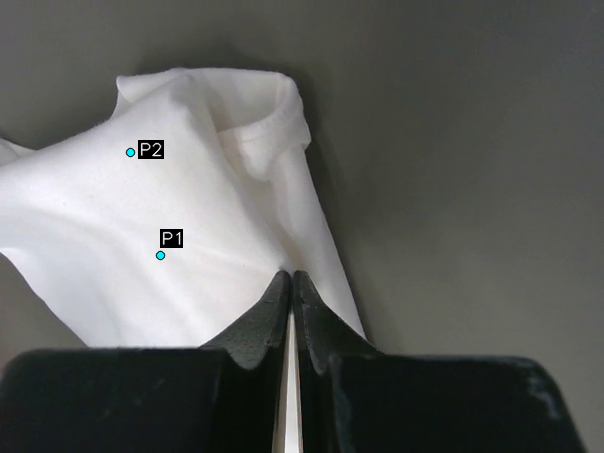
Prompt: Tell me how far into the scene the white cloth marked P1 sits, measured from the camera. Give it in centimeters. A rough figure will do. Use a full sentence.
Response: From the lens, the white cloth marked P1 is about 17 cm away.

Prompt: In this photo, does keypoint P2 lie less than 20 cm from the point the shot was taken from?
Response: Yes

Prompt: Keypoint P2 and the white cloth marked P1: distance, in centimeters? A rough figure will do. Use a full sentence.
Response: Between keypoint P2 and the white cloth marked P1, the distance is 5 cm.

